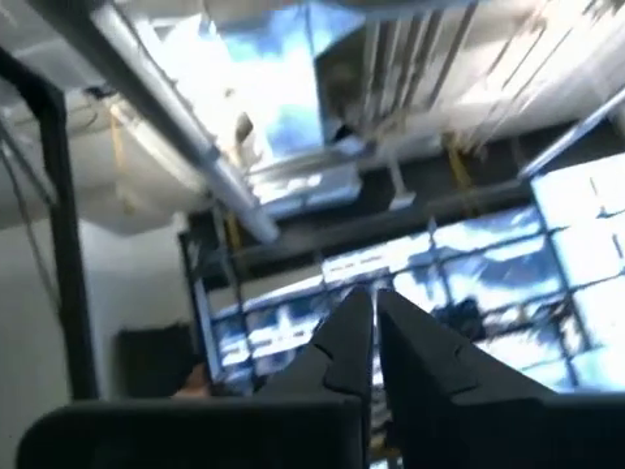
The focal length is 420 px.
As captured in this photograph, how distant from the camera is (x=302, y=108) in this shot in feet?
9.827

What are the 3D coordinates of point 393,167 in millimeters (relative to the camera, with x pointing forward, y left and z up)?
(4940, -961, 786)

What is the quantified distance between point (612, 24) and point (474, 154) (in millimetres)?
1938

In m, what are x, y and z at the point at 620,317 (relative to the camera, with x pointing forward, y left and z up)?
(3.977, -3.048, -0.819)

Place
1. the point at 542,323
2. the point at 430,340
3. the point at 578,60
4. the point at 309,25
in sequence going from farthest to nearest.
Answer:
1. the point at 542,323
2. the point at 578,60
3. the point at 309,25
4. the point at 430,340

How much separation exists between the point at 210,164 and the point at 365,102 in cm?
181.4

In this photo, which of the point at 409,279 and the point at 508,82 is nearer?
the point at 508,82

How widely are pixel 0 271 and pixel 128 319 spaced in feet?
3.803

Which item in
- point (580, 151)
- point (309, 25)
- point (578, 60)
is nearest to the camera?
point (309, 25)

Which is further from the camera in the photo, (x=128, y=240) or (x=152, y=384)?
(x=128, y=240)

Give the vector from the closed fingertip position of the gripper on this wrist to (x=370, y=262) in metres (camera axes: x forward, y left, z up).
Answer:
(4.527, -0.623, -0.286)

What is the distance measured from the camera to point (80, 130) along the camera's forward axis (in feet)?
10.341

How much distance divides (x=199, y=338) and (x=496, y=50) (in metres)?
3.734

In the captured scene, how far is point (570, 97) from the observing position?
402.7 cm

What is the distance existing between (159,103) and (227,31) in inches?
25.42

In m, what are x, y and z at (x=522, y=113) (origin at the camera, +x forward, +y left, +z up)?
(4.281, -2.199, 1.258)

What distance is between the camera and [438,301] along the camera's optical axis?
174.40 inches

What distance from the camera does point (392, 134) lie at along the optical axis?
4346 millimetres

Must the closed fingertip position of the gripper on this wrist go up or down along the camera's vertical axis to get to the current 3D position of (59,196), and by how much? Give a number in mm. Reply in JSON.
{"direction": "up", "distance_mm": 84}

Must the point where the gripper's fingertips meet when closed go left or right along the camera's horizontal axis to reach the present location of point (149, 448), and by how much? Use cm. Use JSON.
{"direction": "left", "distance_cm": 3.2}

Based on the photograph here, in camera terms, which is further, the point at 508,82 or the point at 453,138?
the point at 453,138

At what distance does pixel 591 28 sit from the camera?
3.089 meters

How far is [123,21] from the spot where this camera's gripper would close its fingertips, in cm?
151.4

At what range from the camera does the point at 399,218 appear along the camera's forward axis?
471.5 cm

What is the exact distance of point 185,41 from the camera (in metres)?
2.119

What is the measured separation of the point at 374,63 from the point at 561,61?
5.578 ft

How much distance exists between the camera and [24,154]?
0.712m
